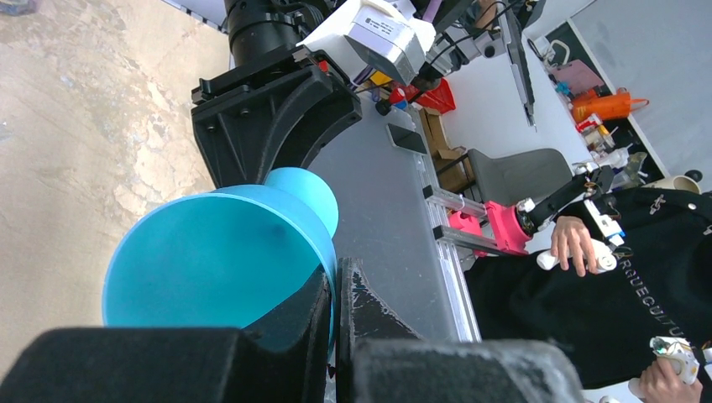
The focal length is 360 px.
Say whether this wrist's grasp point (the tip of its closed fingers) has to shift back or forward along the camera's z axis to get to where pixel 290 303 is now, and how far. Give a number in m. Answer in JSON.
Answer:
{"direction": "back", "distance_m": 0.050}

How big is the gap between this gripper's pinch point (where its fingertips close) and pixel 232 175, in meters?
0.131

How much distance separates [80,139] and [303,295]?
470 mm

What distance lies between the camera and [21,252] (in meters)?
0.350

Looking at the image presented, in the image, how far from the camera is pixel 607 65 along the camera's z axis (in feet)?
8.316

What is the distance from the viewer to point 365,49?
23.1cm

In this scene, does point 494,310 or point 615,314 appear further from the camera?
point 494,310

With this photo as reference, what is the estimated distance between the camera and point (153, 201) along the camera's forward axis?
0.458 m

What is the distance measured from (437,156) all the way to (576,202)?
1.858 m

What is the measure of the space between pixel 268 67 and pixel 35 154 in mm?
342

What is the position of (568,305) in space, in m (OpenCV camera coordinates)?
(0.493, 0.239, 0.853)

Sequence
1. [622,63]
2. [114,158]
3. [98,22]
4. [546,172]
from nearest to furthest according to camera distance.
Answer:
[114,158] → [98,22] → [546,172] → [622,63]

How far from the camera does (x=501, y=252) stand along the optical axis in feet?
3.365

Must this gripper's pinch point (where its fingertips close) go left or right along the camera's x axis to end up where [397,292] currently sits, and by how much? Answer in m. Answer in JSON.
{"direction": "right", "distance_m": 0.076}

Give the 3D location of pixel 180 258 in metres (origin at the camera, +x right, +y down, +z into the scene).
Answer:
(-0.074, 0.022, 0.148)

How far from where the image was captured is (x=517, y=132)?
8.548 feet

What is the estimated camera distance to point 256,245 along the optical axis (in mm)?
170

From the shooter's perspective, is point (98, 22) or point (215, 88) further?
point (98, 22)

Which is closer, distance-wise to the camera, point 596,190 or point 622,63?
point 596,190

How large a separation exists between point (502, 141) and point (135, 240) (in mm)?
2821

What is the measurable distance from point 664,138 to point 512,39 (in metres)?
2.281

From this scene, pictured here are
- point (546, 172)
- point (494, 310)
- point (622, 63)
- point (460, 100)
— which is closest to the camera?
point (494, 310)

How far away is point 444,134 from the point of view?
2.976 metres

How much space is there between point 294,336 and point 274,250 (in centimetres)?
10.5

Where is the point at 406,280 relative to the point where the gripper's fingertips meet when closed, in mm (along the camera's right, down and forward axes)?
(98, 126, 571)

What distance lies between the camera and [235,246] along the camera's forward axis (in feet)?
0.542

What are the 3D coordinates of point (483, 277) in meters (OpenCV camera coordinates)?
(0.342, 0.204, 1.012)
